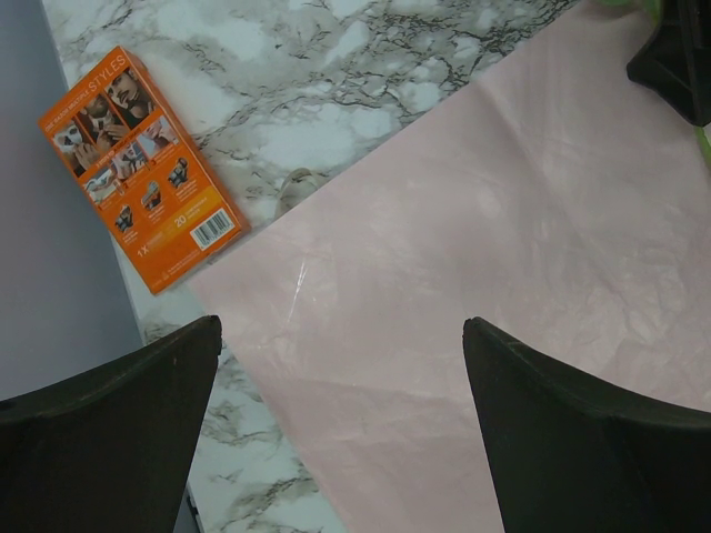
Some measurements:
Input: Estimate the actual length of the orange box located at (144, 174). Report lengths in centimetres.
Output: 17.4 centimeters
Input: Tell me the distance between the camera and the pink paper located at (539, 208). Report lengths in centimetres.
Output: 32.4 centimeters
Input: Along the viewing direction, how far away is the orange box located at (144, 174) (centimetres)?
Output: 34.6 centimeters
